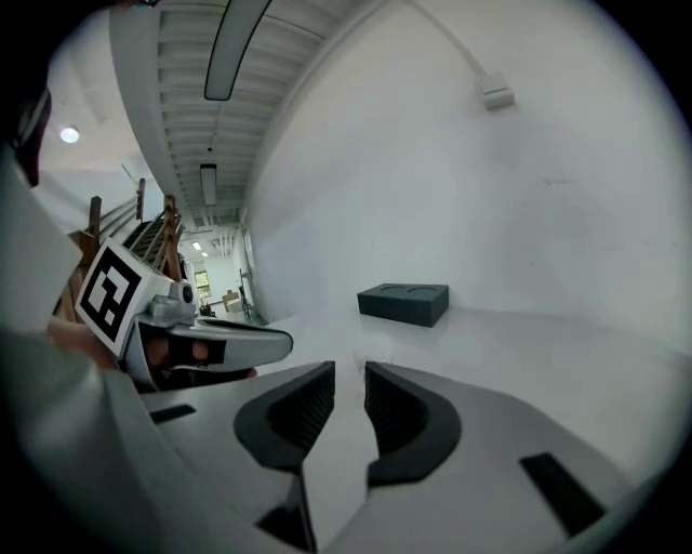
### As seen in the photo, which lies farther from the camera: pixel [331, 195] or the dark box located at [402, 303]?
pixel [331, 195]

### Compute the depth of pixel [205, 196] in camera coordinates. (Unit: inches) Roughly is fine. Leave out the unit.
72

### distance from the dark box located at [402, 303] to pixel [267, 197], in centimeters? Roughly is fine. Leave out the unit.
170

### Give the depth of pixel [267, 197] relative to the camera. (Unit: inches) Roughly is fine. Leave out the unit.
58

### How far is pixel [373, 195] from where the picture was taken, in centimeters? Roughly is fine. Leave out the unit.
57

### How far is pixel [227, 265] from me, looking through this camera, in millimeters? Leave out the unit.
3617

